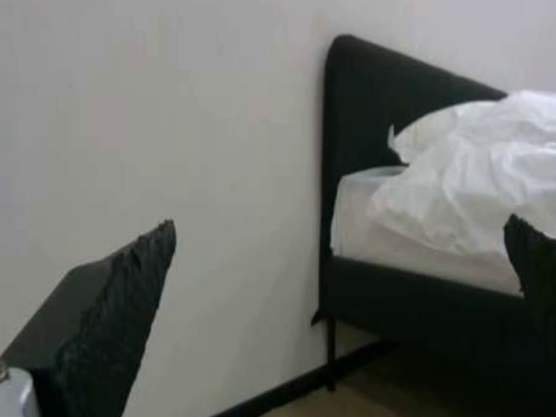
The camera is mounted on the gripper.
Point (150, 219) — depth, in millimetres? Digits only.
906
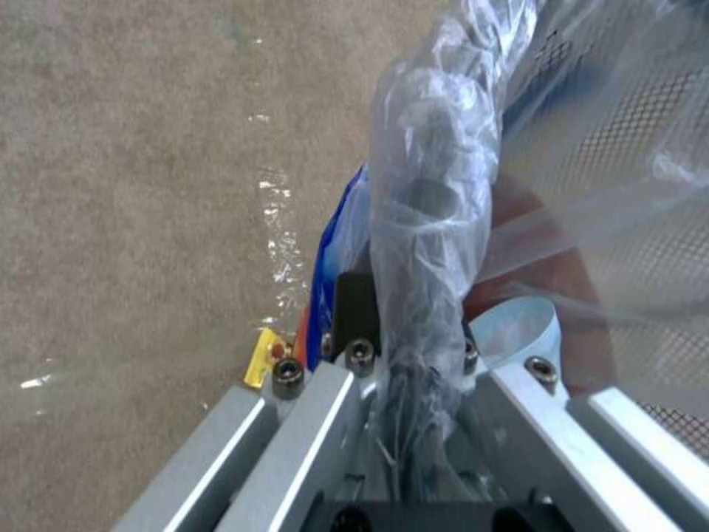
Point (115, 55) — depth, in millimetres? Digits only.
512
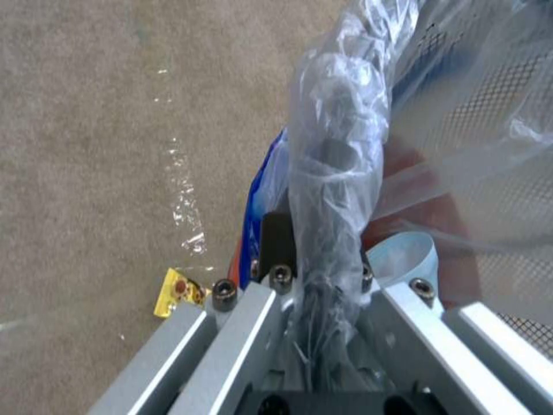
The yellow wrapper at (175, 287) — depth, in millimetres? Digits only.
428
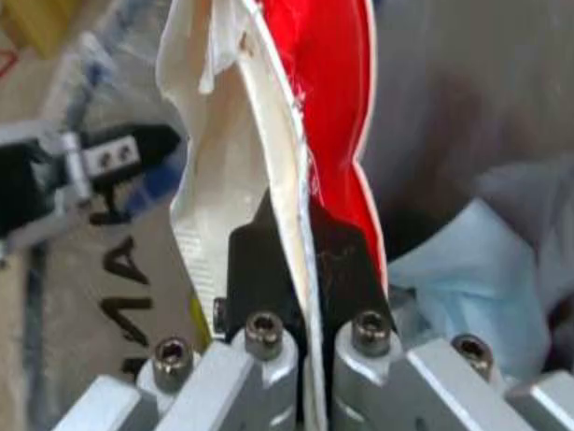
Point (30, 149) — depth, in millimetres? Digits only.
181
